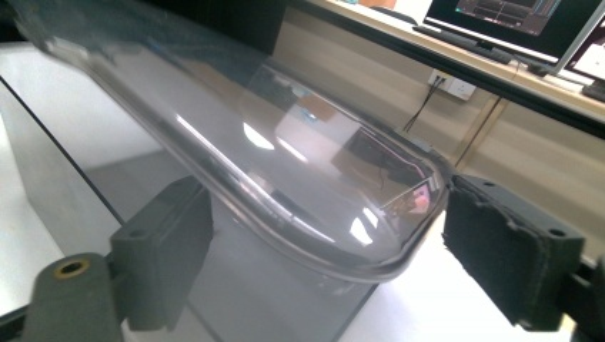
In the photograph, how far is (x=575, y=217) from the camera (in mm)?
1152

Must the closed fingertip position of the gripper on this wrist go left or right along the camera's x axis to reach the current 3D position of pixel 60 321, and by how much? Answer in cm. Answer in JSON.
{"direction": "left", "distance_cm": 4.5}

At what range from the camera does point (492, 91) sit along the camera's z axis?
853 millimetres

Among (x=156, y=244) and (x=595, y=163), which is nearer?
(x=156, y=244)

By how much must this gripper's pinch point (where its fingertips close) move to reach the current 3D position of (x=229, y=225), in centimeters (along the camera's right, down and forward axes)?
(-6.5, 3.7, 12.8)

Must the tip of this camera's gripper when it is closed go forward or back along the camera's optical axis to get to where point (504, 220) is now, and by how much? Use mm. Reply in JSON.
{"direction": "back", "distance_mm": 43}

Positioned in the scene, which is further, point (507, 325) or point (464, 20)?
point (464, 20)

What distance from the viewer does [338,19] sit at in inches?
41.23

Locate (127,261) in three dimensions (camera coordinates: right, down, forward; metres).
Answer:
(-0.035, 0.018, 0.061)

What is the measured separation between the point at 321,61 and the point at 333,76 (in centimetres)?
9.2

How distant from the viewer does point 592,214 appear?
1120 millimetres

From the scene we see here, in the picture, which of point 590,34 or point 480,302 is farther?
point 590,34

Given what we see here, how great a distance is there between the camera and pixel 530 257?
6.2 centimetres

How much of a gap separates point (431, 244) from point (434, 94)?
113.4 cm

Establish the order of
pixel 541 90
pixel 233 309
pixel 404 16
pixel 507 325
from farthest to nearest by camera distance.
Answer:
pixel 404 16 > pixel 541 90 > pixel 507 325 > pixel 233 309

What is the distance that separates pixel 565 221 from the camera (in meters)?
1.175

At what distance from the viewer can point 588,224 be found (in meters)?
1.138

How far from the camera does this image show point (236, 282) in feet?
0.665

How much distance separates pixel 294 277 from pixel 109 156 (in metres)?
0.192

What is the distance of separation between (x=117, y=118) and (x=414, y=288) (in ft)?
1.059

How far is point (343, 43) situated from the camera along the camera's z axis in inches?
56.24

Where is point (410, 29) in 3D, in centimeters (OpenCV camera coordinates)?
(49.0, -64.0, 139.6)

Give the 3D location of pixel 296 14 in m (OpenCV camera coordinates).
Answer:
(-0.029, -0.769, 1.526)

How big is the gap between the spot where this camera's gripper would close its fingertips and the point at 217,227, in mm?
150

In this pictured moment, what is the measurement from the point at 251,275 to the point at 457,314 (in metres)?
0.155

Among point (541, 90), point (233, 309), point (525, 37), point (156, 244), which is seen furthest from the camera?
point (525, 37)

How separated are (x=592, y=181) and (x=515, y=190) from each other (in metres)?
0.229
